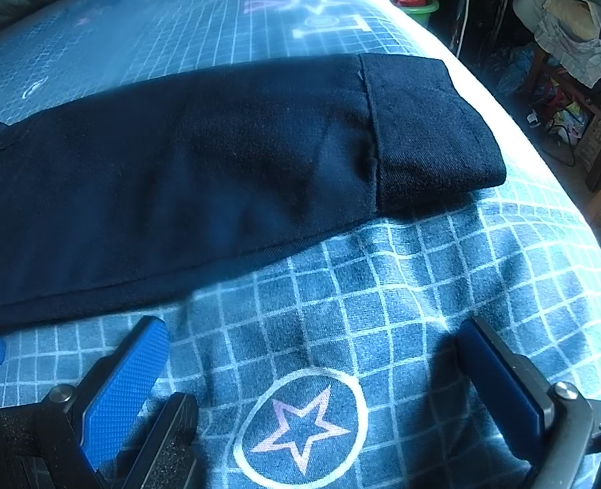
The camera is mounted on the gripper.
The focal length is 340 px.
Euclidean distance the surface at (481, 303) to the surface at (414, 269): 40 mm.
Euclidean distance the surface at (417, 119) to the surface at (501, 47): 1212 mm.
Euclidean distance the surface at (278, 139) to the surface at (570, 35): 997 mm.
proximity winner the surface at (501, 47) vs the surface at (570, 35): The surface at (570, 35).
